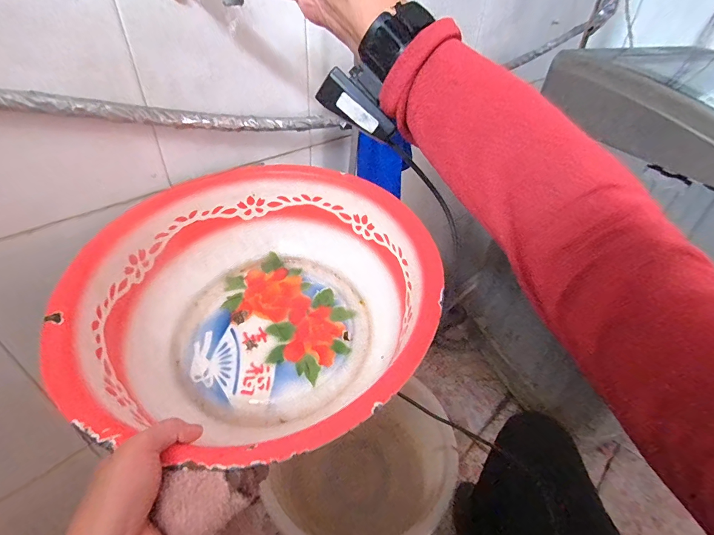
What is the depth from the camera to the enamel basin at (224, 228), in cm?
42.8
